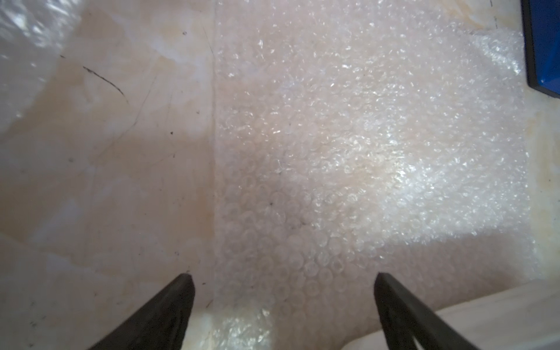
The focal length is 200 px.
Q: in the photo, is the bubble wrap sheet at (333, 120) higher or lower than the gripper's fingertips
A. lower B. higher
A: B.
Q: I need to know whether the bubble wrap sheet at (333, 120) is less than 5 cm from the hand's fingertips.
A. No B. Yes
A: A.
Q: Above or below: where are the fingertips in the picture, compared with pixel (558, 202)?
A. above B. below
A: B.
